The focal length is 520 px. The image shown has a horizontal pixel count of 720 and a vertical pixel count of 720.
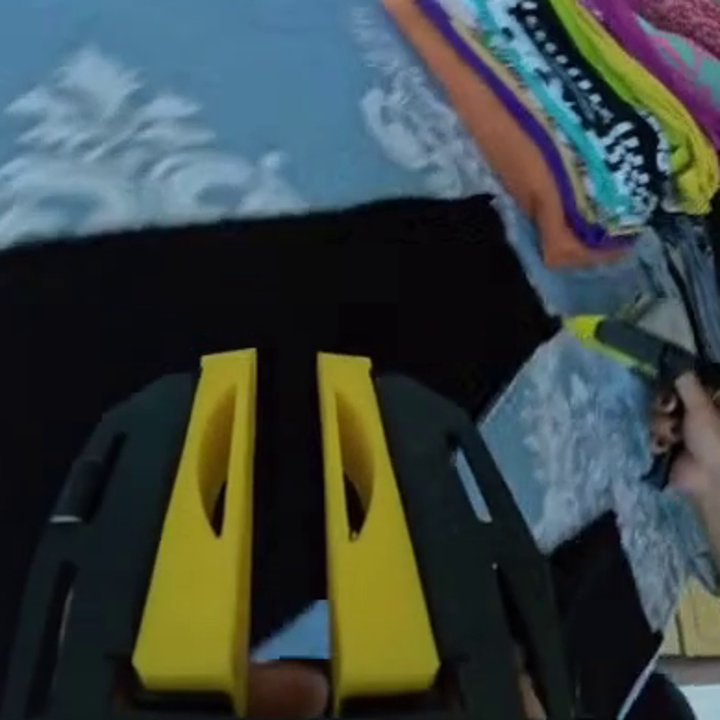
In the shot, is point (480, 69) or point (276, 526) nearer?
point (276, 526)

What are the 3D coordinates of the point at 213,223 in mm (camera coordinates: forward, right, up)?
(492, -143, 137)

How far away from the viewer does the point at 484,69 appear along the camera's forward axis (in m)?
0.895

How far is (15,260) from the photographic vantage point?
0.344m

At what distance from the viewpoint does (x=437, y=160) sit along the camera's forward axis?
0.838 meters

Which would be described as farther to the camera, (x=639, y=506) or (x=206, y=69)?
(x=639, y=506)

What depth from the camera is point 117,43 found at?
1.592 ft

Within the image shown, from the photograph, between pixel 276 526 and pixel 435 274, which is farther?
pixel 435 274

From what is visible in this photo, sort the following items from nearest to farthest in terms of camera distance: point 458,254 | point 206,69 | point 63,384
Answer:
point 63,384 → point 206,69 → point 458,254

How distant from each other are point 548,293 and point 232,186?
2.035 feet

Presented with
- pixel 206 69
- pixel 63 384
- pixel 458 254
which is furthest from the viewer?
pixel 458 254

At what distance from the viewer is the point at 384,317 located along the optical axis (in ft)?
1.965

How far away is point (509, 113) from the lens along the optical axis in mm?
905

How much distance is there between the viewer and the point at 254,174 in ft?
1.813

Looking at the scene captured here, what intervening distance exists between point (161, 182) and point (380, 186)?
0.327 metres

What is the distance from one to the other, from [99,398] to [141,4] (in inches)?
20.30

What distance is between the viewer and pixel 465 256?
0.766 metres

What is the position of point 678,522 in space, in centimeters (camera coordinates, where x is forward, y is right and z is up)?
(95.3, 67.2, -32.7)

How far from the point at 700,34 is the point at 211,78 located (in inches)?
56.37

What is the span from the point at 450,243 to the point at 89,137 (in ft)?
1.665

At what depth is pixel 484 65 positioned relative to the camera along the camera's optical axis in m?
0.890

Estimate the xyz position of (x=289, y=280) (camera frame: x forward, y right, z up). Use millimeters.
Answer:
(526, -71, 82)

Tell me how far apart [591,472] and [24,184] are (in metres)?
0.869
